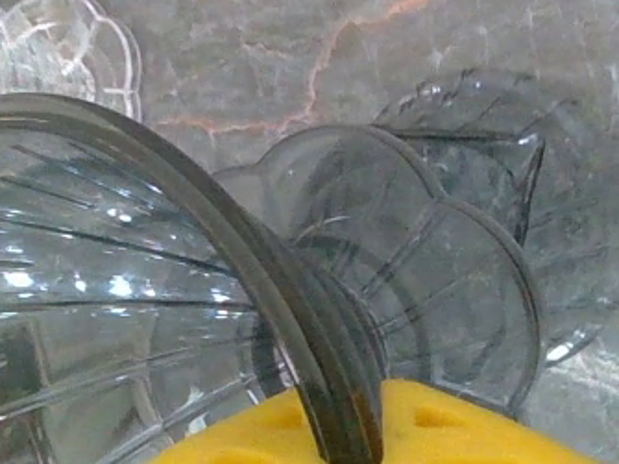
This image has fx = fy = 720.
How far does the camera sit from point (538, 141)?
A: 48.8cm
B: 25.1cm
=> B
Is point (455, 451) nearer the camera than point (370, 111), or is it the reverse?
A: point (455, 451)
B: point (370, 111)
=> A
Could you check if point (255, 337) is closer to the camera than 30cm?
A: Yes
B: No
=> A
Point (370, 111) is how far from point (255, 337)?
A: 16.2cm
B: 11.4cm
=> A
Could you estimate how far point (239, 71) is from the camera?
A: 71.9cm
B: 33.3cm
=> B
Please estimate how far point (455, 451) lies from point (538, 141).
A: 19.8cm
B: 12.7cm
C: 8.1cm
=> A
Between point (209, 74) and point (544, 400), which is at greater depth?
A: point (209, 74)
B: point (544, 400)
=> A
